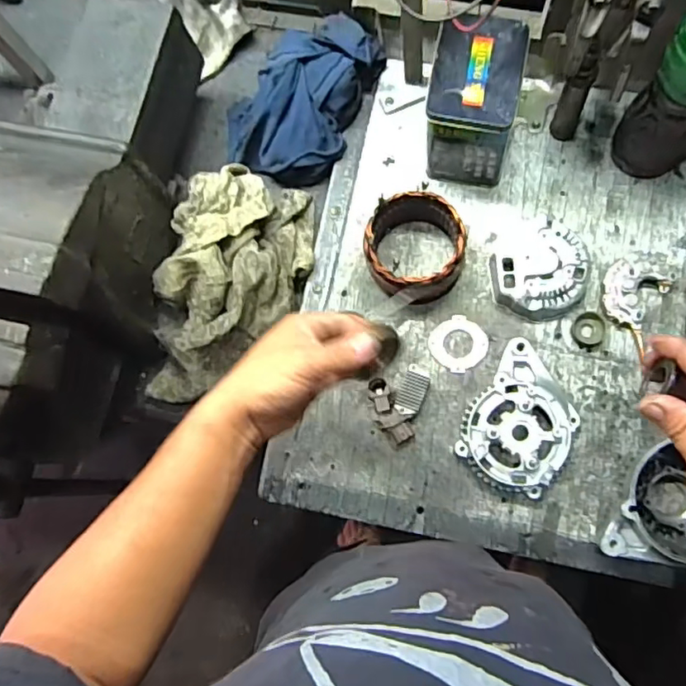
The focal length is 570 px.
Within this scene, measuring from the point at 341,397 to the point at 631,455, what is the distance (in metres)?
0.34

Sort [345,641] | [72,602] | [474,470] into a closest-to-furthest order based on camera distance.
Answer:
[345,641] < [72,602] < [474,470]

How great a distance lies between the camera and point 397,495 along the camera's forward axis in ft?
2.10

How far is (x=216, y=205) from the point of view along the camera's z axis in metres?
0.68

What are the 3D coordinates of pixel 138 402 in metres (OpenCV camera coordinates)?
(-0.251, 0.077, 0.733)

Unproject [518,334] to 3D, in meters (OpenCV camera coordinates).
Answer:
(0.211, -0.009, 0.669)

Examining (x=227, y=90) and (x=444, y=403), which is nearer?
(x=444, y=403)

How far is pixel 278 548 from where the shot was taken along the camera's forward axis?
151.2 cm

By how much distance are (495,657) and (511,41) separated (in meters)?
0.59

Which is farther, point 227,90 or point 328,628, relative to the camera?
point 227,90

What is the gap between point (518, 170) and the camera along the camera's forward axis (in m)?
0.72

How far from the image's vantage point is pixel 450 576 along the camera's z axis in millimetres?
410

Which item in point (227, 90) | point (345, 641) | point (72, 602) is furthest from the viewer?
point (227, 90)

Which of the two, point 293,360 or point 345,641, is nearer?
point 345,641

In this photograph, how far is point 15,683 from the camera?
30.5 cm

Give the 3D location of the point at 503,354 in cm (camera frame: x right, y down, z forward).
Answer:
(18.9, 1.4, 65.1)

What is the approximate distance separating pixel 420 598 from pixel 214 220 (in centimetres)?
47.8

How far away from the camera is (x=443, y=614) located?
0.35 m

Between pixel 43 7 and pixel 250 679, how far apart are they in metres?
1.02

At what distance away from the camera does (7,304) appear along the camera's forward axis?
24.97 inches

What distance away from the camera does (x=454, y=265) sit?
63.5cm

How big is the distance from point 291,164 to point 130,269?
24.3cm

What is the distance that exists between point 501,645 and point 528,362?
374mm
